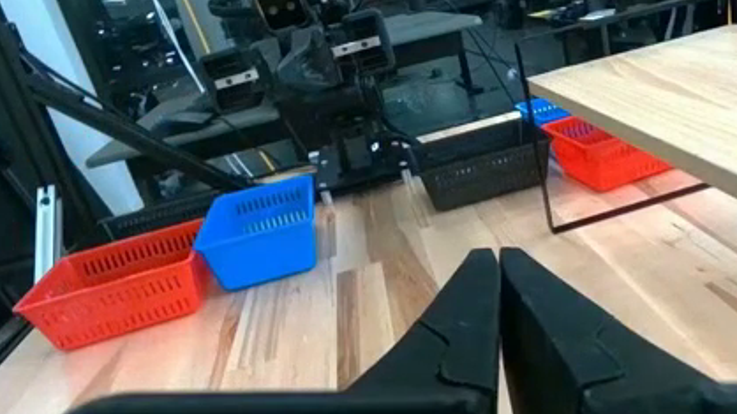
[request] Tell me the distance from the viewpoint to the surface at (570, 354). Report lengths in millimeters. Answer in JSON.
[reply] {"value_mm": 64}
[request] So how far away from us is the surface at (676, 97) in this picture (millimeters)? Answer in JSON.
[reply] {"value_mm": 319}
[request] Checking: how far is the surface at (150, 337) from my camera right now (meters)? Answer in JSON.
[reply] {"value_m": 0.540}
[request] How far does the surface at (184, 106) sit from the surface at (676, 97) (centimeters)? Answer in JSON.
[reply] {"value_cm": 109.4}
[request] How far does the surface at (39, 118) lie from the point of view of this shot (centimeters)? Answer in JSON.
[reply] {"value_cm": 72.9}
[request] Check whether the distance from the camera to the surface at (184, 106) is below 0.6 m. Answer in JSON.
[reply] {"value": false}
